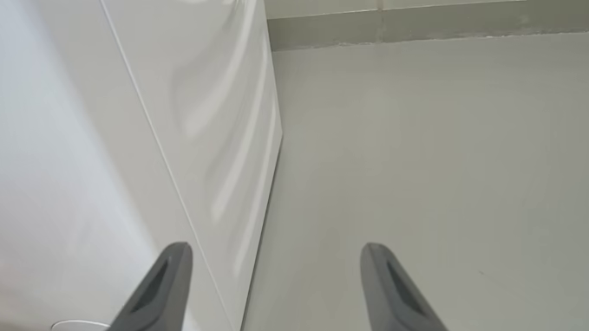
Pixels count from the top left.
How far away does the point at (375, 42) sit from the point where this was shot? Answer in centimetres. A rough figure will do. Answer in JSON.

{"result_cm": 89}

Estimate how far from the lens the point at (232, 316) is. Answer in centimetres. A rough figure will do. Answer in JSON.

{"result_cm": 42}

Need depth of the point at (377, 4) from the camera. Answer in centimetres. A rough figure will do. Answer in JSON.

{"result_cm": 86}

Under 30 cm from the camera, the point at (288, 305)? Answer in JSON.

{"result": false}

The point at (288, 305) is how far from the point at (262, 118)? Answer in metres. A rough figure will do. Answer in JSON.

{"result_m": 0.23}

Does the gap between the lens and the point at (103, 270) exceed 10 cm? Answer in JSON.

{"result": true}

